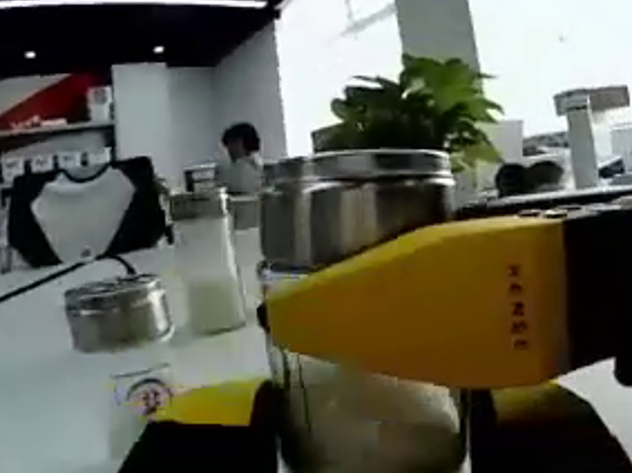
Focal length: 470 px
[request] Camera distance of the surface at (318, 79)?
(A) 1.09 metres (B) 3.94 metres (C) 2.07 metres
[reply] B
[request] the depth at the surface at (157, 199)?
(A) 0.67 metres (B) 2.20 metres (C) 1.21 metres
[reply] C
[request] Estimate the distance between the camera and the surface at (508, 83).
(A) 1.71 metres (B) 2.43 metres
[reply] B
